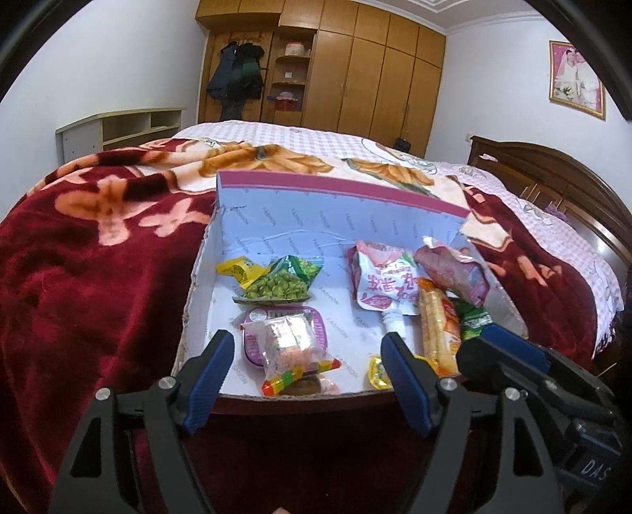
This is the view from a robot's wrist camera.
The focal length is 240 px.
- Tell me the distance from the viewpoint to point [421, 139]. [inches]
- Approximately 96.6 in.
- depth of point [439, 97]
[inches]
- Approximately 81.0 in.
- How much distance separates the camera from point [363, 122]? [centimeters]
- Approximately 235.6 cm.
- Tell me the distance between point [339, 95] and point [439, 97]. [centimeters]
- Approximately 129.1 cm.
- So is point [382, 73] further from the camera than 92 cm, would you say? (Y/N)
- Y.
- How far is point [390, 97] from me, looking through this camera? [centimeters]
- Approximately 215.2 cm.
